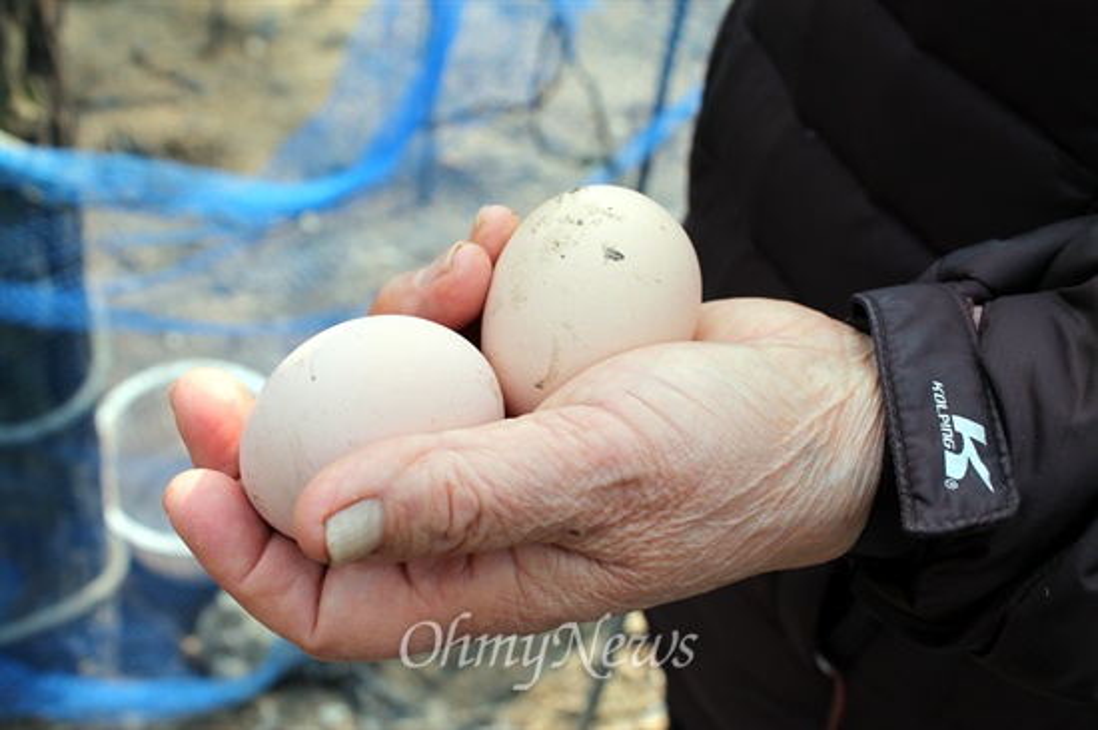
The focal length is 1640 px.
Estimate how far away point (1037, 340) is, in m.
0.32
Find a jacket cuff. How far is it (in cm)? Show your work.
Pixel: (933, 419)
Edge pixels: (917, 284), (947, 535)
Apparent span = √((947 − 917)² + (535 − 284)²) = 253 px
Physical span ≈ 4.9 cm
Depth = focal length × physical span ÷ apparent span = 1640 × 4.9 ÷ 253 = 31.8 cm
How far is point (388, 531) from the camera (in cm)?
30.1
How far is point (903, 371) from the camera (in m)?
0.32
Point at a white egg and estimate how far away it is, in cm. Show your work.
Pixel: (358, 401)
Edge pixels: (240, 459), (472, 346)
Apparent span = √((472 − 240)² + (459 − 346)²) = 258 px
Physical span ≈ 5.4 cm
Depth = focal length × physical span ÷ apparent span = 1640 × 5.4 ÷ 258 = 34.3 cm
